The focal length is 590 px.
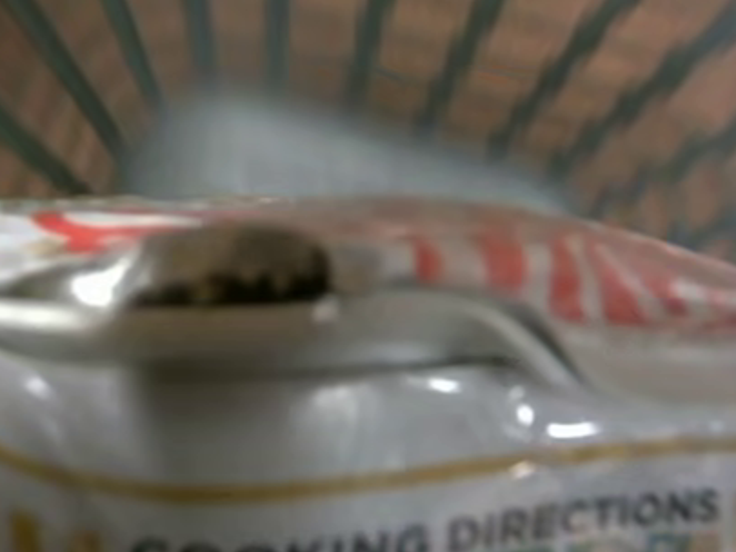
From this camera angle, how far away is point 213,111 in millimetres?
236

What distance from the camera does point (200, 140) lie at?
23.5 cm

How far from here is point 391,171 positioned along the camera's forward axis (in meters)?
0.250

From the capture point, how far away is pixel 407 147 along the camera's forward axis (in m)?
0.253

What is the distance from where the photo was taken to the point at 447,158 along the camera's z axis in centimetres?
25.6

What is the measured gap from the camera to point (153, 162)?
230mm

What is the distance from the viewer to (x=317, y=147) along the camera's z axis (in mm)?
245
